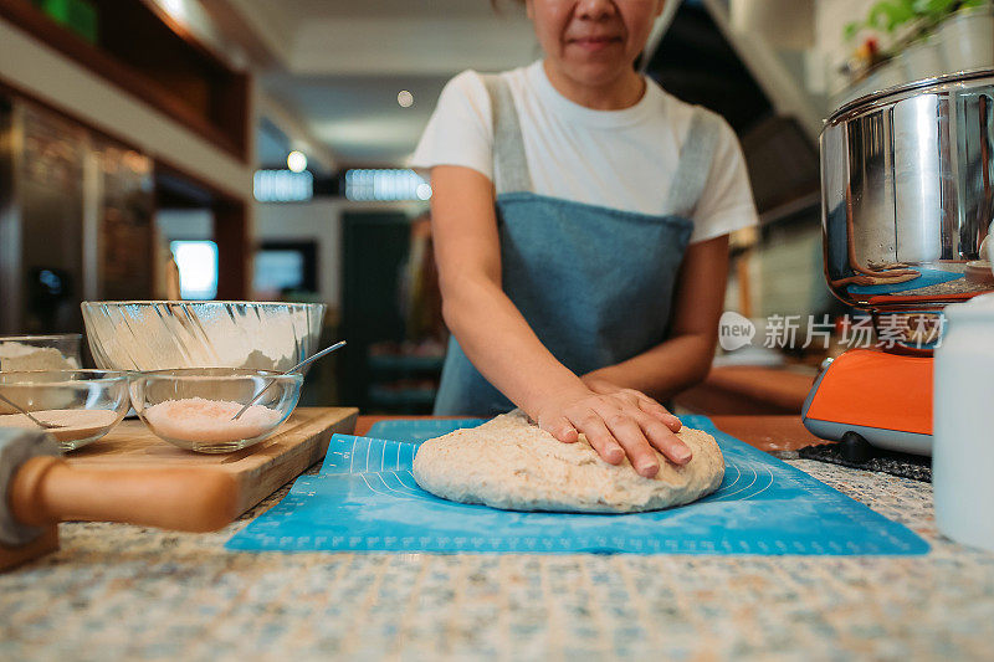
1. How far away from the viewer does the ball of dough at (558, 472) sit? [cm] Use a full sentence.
In this image, the depth of the ball of dough at (558, 472) is roughly 63.8 cm.
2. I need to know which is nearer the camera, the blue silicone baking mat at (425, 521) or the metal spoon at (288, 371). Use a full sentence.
Measured from the camera, the closer of the blue silicone baking mat at (425, 521) and the metal spoon at (288, 371) is the blue silicone baking mat.
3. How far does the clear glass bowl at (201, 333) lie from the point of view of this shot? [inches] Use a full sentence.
Looking through the camera, the clear glass bowl at (201, 333) is about 32.2 in away.
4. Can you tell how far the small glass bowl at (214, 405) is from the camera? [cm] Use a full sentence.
The small glass bowl at (214, 405) lies at roughly 67.8 cm from the camera.
